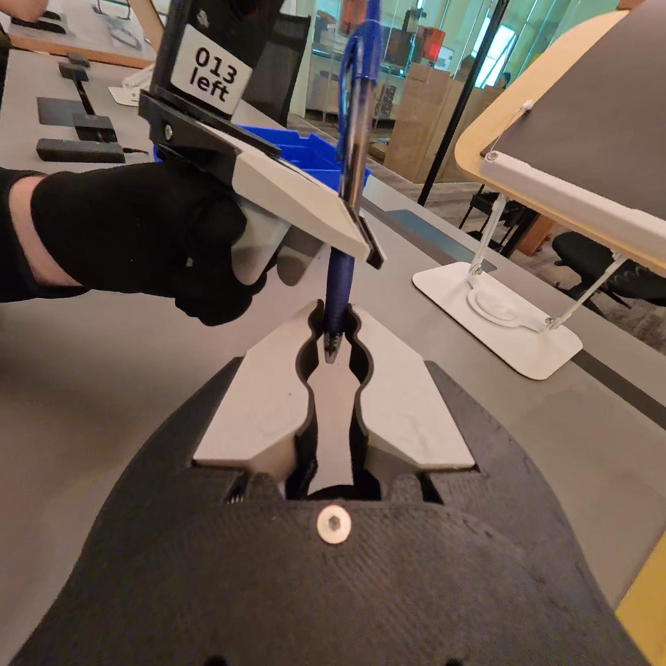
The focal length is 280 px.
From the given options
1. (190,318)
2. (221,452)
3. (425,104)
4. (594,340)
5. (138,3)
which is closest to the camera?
(221,452)

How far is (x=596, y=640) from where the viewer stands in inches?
1.59

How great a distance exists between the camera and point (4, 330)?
0.814 feet

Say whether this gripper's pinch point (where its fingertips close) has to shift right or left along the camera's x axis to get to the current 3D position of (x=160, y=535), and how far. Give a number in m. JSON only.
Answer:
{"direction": "left", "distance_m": 0.032}

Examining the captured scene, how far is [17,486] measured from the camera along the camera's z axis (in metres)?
0.18

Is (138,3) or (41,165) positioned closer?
(41,165)

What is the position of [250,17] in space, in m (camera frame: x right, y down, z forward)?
(-0.044, -0.168, 0.149)

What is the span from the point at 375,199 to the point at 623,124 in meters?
0.44

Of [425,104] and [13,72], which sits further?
[425,104]

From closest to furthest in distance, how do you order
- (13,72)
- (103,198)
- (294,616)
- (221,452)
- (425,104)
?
(294,616) → (221,452) → (103,198) → (13,72) → (425,104)

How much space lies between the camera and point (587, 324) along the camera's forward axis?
452mm

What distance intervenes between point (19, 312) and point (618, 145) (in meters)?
0.61

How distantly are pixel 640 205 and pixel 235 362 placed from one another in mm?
377

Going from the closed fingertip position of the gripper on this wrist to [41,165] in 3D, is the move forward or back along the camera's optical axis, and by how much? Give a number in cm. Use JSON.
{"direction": "forward", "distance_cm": 33.5}

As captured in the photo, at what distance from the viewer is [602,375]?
1.206 ft

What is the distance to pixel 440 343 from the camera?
0.35 m

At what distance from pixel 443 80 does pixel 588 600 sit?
369.7 centimetres

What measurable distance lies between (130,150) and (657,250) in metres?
0.86

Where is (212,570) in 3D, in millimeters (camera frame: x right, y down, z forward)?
(-19, 37, 44)

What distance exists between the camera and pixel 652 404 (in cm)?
34.7

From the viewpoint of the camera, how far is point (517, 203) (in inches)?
74.33

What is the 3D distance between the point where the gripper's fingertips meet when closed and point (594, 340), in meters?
0.48

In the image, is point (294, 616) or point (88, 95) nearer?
point (294, 616)

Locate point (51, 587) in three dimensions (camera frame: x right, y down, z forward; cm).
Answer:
(-15.1, 13.6, 15.0)

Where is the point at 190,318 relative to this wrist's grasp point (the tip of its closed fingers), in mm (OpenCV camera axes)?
(-154, -1, 147)

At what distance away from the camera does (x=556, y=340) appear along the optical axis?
39.7 cm

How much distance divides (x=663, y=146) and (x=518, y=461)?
15.53 inches
